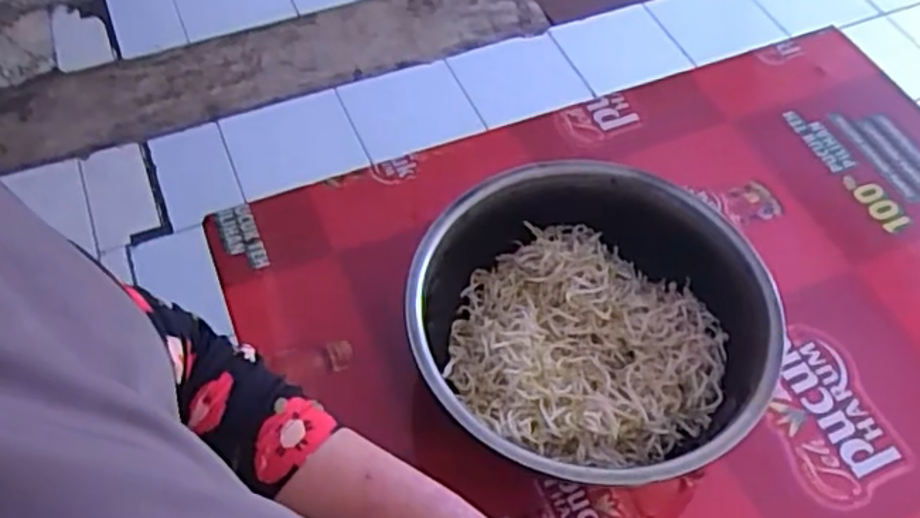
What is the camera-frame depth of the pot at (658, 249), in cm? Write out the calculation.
Edges: (405, 321), (784, 321)
True size across the line of sight ≈ 32.7 cm
Size in pixels = 784 − 405 = 379 px
Focal length ≈ 800 px
Depth = focal length × true size ÷ size in pixels = 800 × 32.7 ÷ 379 = 69.0 cm
